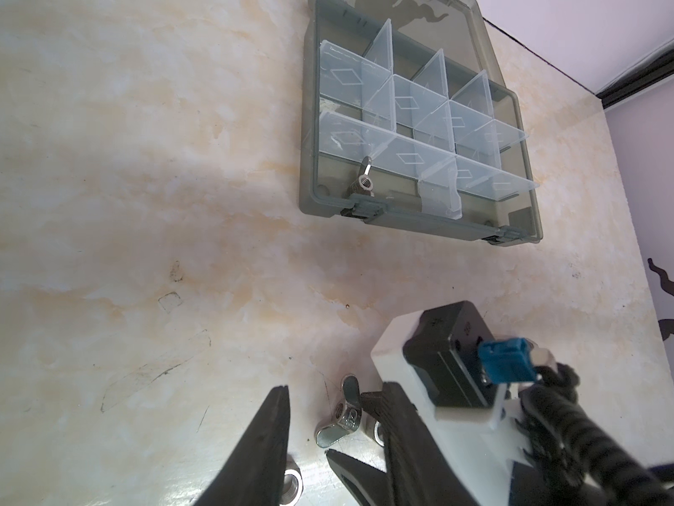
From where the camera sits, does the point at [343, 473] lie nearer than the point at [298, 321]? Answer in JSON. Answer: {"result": true}
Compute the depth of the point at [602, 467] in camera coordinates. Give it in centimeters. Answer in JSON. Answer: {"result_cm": 7.5}
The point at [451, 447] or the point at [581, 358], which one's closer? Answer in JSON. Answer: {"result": "point at [451, 447]"}
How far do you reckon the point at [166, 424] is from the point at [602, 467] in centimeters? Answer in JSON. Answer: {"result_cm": 22.0}
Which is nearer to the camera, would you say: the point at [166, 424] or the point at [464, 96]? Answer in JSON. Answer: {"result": "point at [166, 424]"}
